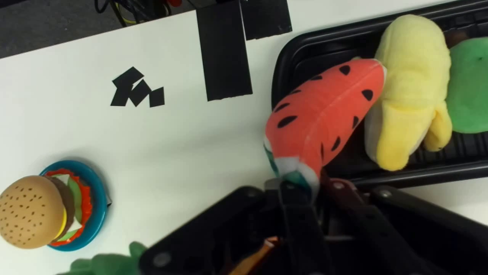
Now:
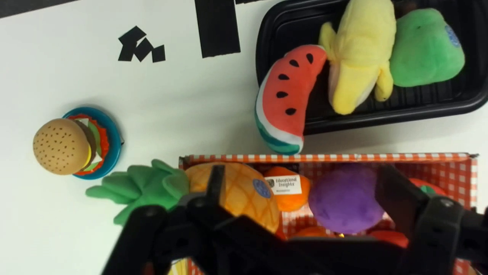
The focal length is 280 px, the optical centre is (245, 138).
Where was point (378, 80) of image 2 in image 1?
[431, 126]
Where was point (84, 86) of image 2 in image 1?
[70, 135]
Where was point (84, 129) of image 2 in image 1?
[60, 188]
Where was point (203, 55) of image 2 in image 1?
[209, 98]
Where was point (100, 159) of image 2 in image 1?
[80, 226]
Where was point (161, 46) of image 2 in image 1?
[160, 89]
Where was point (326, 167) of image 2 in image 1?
hidden
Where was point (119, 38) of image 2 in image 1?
[113, 80]
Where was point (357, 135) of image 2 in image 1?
hidden
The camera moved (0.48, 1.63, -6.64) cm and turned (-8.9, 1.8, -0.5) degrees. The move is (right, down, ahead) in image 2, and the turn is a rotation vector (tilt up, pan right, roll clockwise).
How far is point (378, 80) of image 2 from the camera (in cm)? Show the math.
Same point in image 1: (431, 126)
Lens distortion: small
Without the rotation = (431, 126) rotated by (8.9, -1.8, 0.5) degrees = (422, 84)
Shift in x = 422 − 378 = 44 px
Pixels from centre = 422 − 245 = 177 px
Depth = (focal length × move right − pixels from centre × move ahead) ÷ shift = (280 × 0.48 − 177 × (-6.64)) ÷ 44 = (134.4 − (-1175.28)) ÷ 44 = 1309.68 ÷ 44 = 29.8 cm
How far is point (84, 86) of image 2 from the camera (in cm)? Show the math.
Same point in image 1: (70, 135)
Lens distortion: small
Without the rotation = (70, 135) rotated by (8.9, -1.8, 0.5) degrees = (55, 89)
Shift in x = 55 − 84 = -29 px
Pixels from centre = 55 − 245 = -190 px
Depth = (focal length × move right − pixels from centre × move ahead) ÷ shift = (280 × 0.48 − (-190) × (-6.64)) ÷ (-29) = (134.4 − 1261.6) ÷ (-29) = -1127.2 ÷ (-29) = 38.9 cm
